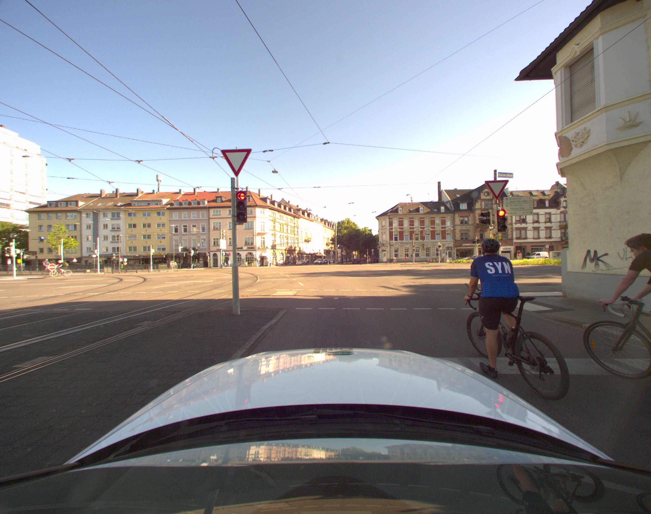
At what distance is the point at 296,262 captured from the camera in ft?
244

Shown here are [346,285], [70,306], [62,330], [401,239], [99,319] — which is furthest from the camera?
[401,239]

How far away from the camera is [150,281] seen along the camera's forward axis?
666 inches

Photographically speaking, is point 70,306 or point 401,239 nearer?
point 70,306

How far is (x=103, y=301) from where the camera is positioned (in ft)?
28.8

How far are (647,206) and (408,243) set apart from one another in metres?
52.8

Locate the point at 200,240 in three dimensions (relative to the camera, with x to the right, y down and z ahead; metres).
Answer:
(-31.13, -3.54, 58.31)

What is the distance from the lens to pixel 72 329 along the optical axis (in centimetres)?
518

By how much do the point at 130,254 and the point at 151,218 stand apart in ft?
32.3

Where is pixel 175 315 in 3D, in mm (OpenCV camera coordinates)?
(-3949, 1515, 6236)

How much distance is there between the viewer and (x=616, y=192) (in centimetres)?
624

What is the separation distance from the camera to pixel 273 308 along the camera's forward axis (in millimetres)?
6953

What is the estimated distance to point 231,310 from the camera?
22.3 ft

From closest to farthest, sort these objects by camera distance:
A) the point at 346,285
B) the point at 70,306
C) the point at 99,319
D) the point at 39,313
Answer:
the point at 99,319, the point at 39,313, the point at 70,306, the point at 346,285

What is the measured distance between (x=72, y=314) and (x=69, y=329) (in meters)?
2.03

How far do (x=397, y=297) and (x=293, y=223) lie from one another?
67.0 metres

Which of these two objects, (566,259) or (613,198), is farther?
(566,259)

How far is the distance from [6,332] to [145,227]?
66157 millimetres

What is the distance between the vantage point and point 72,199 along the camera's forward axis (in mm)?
63285

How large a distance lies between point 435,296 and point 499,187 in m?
4.65

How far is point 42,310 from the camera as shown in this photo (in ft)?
24.4

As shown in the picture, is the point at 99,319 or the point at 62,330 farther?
the point at 99,319

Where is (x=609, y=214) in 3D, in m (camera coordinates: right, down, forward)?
(7.35, -1.05, 6.40)
